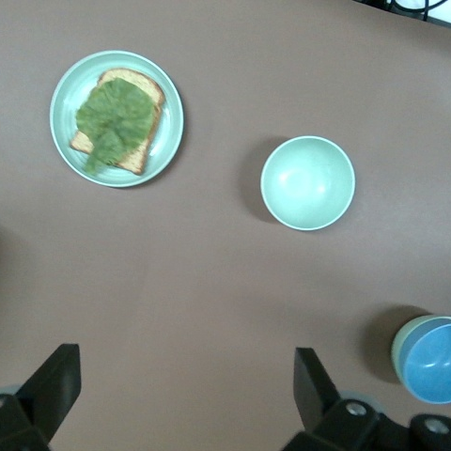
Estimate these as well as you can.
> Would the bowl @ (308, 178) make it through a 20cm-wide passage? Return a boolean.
True
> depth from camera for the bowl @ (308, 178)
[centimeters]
~56.6cm
